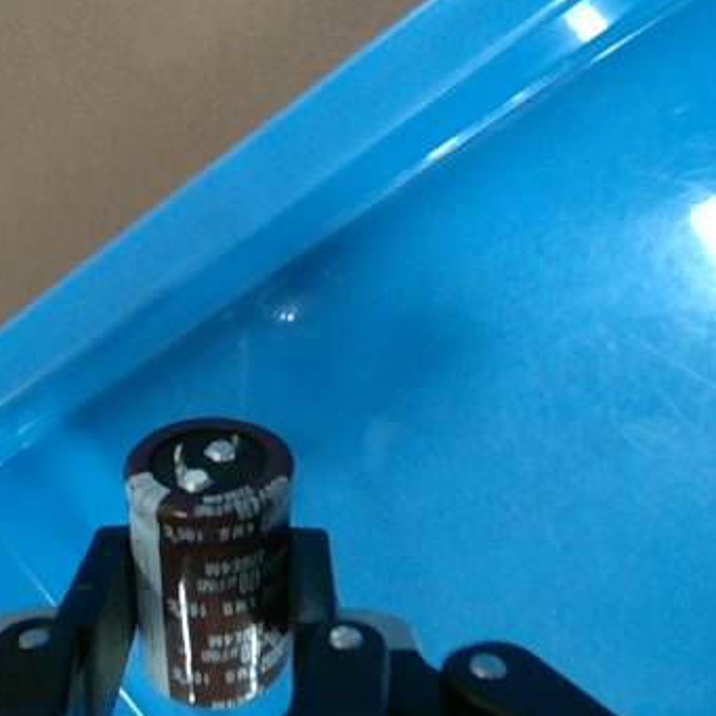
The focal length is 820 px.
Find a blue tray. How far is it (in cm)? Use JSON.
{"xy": [563, 278], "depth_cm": 15.9}
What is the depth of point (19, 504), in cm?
20.5
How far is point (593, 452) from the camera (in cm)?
16.8
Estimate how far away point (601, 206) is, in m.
0.154
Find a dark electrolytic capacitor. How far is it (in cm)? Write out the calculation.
Location: (208, 481)
Endpoints: (208, 418), (208, 706)
Apparent size = 706 - 418 = 288 px
True size ≈ 5.1 cm
Distance from the camera = focal length × true size / apparent size = 820 × 5.1 / 288 = 14.5 cm
